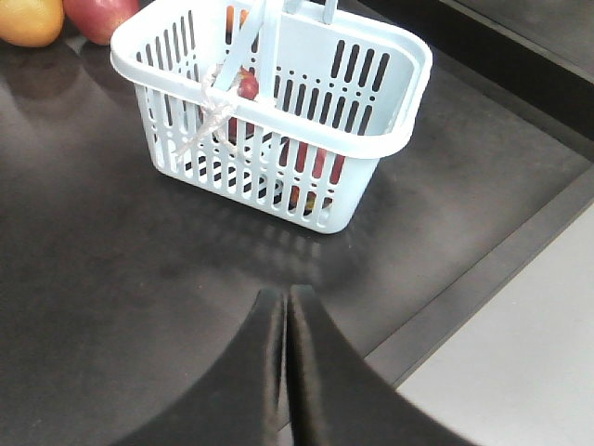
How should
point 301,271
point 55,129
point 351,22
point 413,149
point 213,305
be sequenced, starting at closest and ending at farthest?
point 213,305 < point 301,271 < point 351,22 < point 55,129 < point 413,149

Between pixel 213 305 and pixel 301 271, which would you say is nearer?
pixel 213 305

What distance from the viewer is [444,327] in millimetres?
349

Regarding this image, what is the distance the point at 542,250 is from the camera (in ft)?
1.37

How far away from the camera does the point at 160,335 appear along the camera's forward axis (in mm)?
376

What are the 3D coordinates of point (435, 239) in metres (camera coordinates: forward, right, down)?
(0.482, 0.160, 0.034)

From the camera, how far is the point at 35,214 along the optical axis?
0.44m

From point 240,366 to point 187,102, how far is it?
336 millimetres

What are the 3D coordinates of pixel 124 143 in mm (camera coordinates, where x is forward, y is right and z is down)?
(519, -177, -71)

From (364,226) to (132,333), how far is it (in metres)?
0.25

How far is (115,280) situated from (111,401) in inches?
4.10

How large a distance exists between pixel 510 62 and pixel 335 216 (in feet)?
1.41

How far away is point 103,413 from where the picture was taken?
33.4cm

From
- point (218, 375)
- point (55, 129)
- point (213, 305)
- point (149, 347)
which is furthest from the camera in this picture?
point (55, 129)

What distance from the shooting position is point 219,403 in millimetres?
68

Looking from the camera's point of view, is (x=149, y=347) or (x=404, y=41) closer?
(x=149, y=347)

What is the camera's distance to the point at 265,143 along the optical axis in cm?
40.3

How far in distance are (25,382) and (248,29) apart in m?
0.30

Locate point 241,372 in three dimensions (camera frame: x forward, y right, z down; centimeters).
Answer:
(7.8, -0.7, 2.8)

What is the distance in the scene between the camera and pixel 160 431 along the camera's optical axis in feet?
0.20

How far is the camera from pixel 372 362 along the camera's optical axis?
1.066ft

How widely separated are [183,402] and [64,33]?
27.59 inches

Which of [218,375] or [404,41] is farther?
[404,41]
